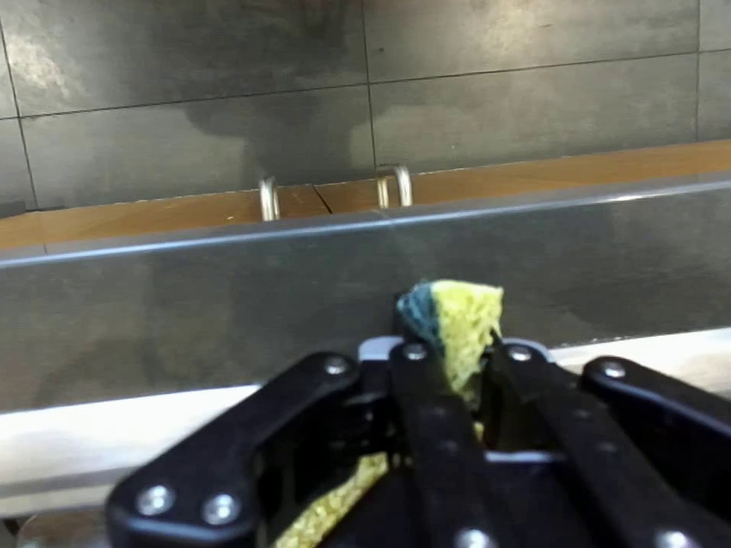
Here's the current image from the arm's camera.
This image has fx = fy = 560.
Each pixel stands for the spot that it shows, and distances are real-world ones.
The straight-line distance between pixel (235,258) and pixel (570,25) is 104.2 cm.
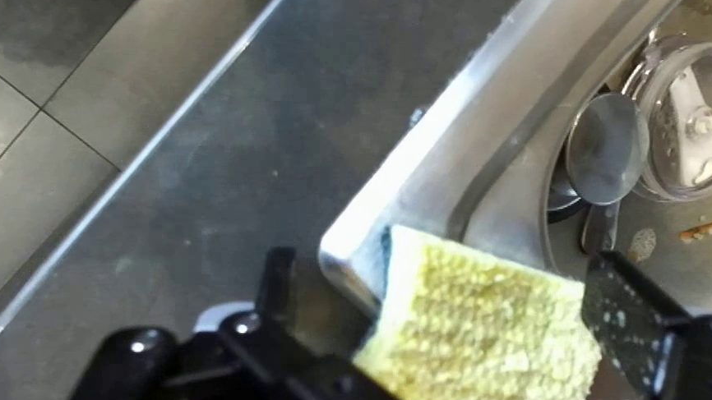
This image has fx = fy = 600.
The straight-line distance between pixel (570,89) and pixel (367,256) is 7.3 cm.
